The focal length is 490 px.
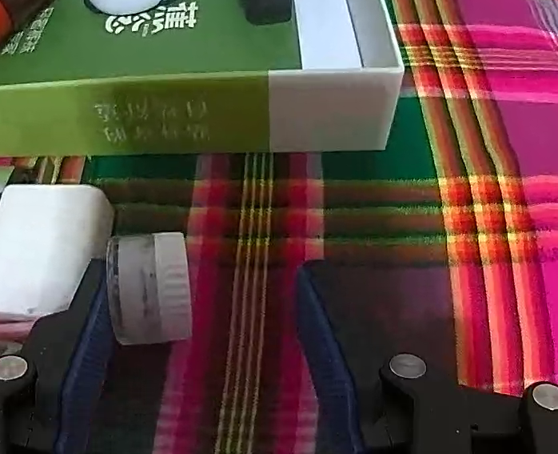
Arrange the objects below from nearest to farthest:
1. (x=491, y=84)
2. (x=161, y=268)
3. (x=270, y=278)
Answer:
(x=161, y=268) → (x=270, y=278) → (x=491, y=84)

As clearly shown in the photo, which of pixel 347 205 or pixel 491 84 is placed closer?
pixel 347 205

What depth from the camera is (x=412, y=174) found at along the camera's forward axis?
0.15m

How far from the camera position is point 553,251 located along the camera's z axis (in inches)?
5.35

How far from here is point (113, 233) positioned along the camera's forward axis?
0.457 feet

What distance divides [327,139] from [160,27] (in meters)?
0.09

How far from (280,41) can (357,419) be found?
0.14 meters

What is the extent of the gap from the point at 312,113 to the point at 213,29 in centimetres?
7.4

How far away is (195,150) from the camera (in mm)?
150

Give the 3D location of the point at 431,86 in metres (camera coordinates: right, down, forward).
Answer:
(0.056, -0.048, 0.167)

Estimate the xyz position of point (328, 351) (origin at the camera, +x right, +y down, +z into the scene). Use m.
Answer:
(0.010, 0.023, 0.091)

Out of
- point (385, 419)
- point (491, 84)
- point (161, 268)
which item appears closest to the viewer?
point (385, 419)

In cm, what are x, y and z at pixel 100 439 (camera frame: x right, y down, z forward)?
(-4.3, 5.6, 11.2)

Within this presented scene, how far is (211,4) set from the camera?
0.19 m

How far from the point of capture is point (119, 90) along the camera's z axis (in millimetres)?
125

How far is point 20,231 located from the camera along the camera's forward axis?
11.9 cm

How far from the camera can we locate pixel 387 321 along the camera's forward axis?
12.8cm

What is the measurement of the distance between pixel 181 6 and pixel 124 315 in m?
0.14

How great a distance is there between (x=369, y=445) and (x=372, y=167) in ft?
0.32

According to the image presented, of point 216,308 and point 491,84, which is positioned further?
point 491,84

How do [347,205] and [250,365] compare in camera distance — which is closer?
[250,365]

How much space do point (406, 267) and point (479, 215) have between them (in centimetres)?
3.0

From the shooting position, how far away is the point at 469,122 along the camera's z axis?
0.523 ft
